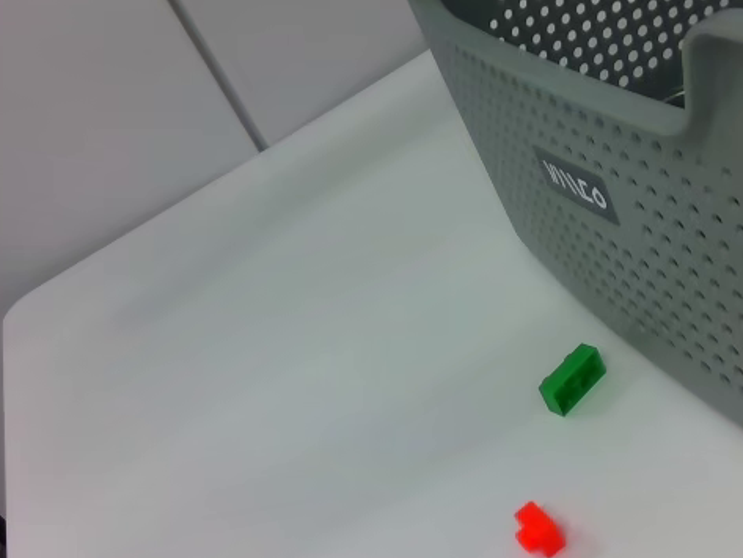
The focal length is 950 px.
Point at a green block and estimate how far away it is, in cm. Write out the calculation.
Position in the image: (581, 370)
Edge pixels: (546, 405), (597, 354)
Size in the image = √((597 − 546)² + (405 − 354)²) = 72 px
True size ≈ 3.3 cm
Depth = focal length × true size ÷ size in the image = 950 × 3.3 ÷ 72 = 43.5 cm
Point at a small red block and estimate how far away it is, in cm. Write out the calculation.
Position in the image: (539, 535)
Edge pixels: (516, 512), (556, 552)
Size in the image = √((556 − 516)² + (552 − 512)²) = 57 px
True size ≈ 2.1 cm
Depth = focal length × true size ÷ size in the image = 950 × 2.1 ÷ 57 = 35.0 cm
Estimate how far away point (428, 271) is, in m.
0.560
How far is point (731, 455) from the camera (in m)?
0.373
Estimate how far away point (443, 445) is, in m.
0.445
